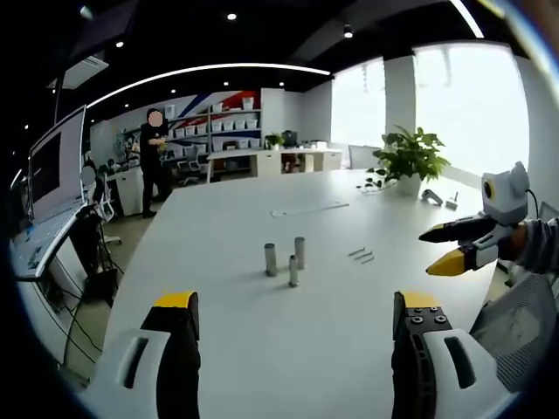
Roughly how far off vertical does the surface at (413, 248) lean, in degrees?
90°.
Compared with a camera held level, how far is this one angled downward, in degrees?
22°.
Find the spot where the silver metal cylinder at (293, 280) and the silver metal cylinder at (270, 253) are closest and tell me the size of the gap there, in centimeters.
3.0 centimetres.
